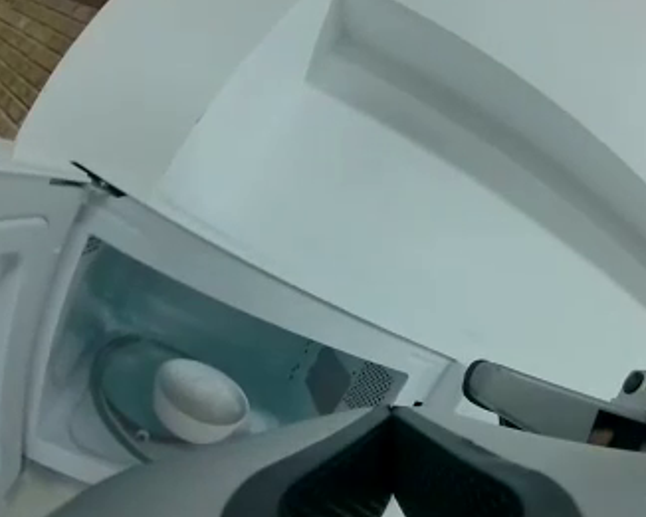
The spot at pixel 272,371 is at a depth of 49 centimeters.
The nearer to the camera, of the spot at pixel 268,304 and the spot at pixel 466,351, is the spot at pixel 268,304.
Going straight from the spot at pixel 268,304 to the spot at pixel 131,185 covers 34 centimeters.
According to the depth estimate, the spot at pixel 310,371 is 44 centimeters from the camera.
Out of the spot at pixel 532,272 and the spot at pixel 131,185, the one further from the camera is the spot at pixel 532,272.
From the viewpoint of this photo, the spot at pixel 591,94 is 38 centimeters away.
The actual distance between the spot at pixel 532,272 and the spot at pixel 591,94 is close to 39 centimeters.
